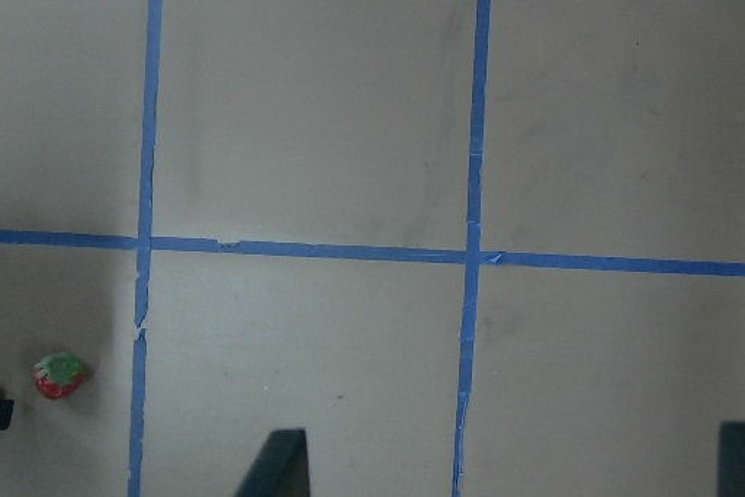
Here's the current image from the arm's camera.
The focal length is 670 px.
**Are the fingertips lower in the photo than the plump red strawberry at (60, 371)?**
yep

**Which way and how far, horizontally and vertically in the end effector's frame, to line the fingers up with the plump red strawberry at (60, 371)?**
left by 30.0cm, down by 9.8cm

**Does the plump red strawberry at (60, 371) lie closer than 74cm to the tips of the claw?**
yep

